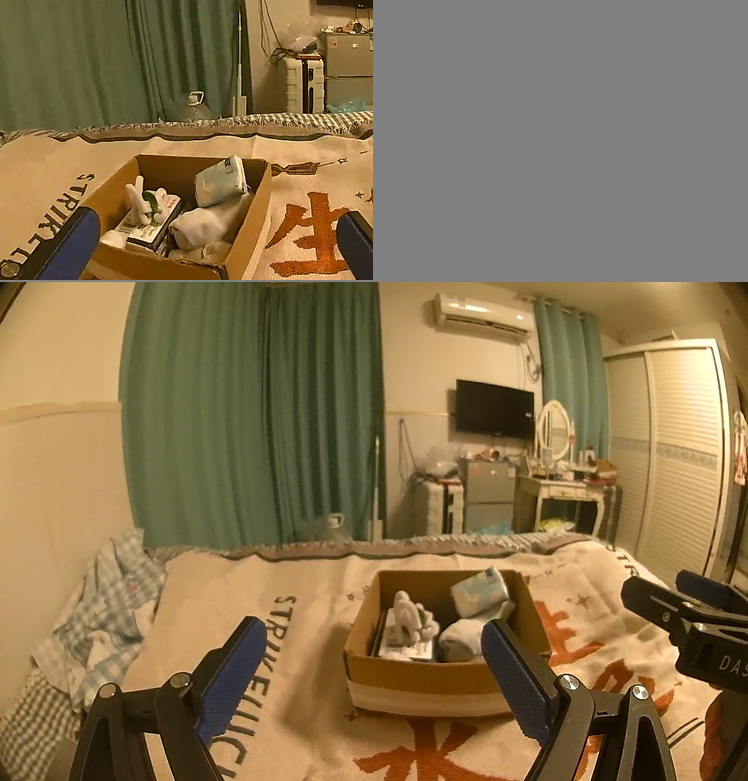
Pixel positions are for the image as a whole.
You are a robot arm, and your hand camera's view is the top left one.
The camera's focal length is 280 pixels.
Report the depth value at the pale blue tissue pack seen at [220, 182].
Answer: 36.1 centimetres.
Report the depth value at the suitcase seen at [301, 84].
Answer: 180.2 centimetres.
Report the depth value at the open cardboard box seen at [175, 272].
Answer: 23.9 centimetres.
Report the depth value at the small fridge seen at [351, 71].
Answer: 175.5 centimetres.
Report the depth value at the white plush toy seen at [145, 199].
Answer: 37.2 centimetres.
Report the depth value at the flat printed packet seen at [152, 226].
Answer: 35.9 centimetres.
